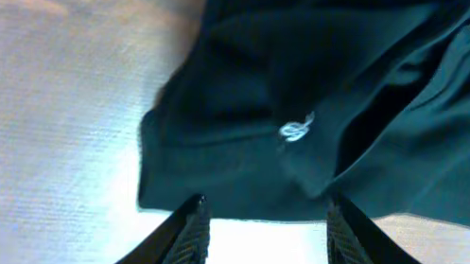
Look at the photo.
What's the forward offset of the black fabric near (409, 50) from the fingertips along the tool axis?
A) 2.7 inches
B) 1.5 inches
A
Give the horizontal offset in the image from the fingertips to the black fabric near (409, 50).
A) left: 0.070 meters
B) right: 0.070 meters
B
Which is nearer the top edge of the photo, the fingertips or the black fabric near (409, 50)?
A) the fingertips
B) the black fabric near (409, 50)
B
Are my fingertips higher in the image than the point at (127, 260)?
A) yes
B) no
A
